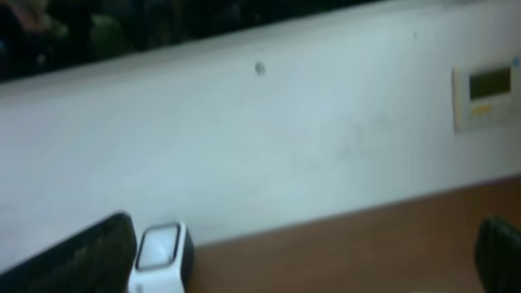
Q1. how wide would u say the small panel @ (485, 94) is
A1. About 12.2 centimetres

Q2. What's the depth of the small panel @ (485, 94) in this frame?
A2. About 65.0 centimetres

